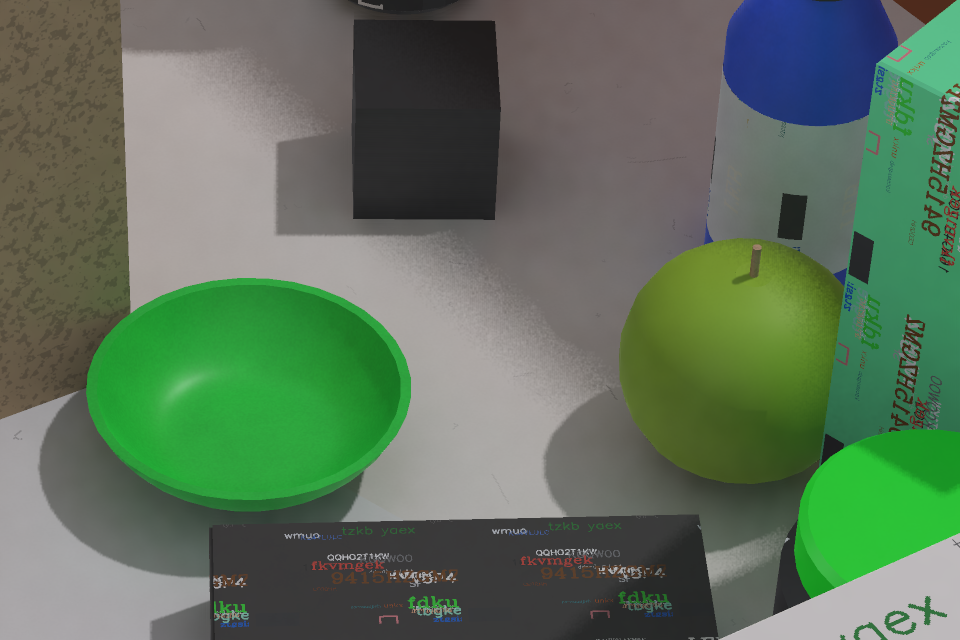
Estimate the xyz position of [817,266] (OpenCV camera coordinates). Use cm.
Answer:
(9.5, -1.5, 102.4)

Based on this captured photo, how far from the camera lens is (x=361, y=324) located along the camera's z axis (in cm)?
105.2

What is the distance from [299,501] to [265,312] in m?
0.08

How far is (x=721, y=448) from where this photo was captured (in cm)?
100.9

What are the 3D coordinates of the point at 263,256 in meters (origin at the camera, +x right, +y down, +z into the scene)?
(-0.066, -0.019, 1.108)

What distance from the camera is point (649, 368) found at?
101.1 centimetres

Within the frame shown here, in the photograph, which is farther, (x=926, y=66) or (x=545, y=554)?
(x=545, y=554)

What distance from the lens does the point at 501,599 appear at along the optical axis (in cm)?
96.4

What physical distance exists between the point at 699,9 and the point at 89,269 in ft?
0.89

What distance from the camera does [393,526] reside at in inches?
38.67

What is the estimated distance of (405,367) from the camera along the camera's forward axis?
3.403 feet

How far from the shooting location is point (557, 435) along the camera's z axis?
105.5 cm

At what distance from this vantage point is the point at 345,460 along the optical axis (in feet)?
3.39

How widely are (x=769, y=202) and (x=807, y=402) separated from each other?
0.09 m

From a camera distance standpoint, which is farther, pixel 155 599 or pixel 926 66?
pixel 155 599

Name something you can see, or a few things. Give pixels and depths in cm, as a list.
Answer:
- bowl (248, 392): 105.6 cm

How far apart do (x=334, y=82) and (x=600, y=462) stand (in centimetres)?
19.0
